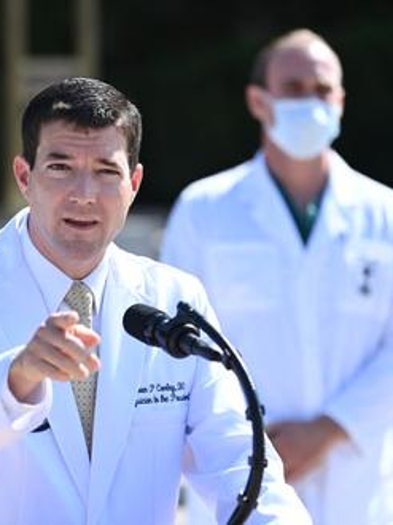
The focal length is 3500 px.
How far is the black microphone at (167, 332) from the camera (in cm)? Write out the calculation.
Edge pixels: (124, 313), (223, 358)
Real size parallel to the image plane ≈ 21.3 cm
Size in pixels = sqrt((223 - 124)^2 + (358 - 313)^2) = 109 px
Distance from the camera = focal length * real size / size in pixels = 3500 * 21.3 / 109 = 683.9 cm
